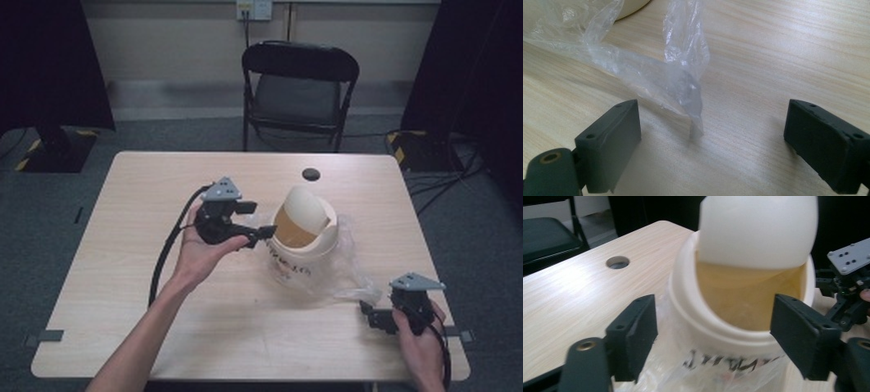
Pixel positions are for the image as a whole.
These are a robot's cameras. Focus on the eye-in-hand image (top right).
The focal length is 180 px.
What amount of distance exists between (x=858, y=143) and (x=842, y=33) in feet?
0.482

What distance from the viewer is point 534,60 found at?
17.0 cm

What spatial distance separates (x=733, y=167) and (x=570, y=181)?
0.303ft

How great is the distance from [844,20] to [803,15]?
0.037 meters

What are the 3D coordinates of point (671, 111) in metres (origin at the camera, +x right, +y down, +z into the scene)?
(-0.018, 0.010, 0.132)

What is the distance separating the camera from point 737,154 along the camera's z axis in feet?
0.389

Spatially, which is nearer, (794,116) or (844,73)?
(794,116)

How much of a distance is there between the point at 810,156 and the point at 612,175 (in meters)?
0.085

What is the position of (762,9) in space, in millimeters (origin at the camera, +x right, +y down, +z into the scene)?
(68, -90, 180)

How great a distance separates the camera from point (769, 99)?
135mm

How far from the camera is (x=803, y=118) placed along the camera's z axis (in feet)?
0.274

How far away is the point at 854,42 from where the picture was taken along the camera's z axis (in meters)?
0.156

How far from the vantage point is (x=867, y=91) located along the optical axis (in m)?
0.133

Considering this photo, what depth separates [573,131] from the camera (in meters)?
0.136

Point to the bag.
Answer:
(682, 82)

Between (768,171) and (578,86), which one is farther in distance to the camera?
(578,86)

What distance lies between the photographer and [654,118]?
0.429 ft

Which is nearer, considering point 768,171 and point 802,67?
point 768,171
